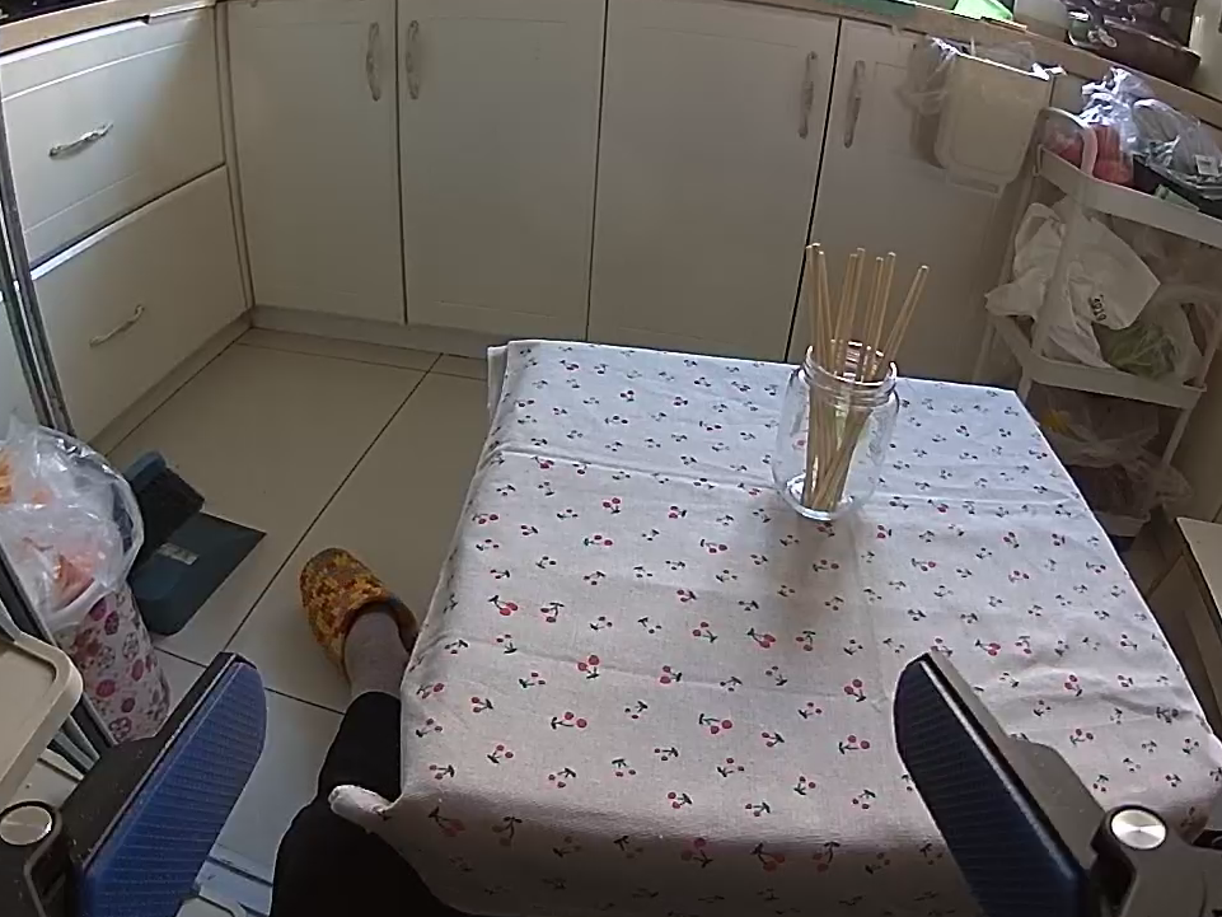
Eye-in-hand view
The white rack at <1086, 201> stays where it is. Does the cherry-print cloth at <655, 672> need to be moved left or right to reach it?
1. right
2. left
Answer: 1. right
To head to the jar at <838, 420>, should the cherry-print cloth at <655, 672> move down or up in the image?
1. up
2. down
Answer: 1. up
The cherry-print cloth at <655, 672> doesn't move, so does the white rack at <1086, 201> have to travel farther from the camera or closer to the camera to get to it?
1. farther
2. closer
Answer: 2. closer
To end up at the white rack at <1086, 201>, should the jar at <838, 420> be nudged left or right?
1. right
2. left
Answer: 1. right
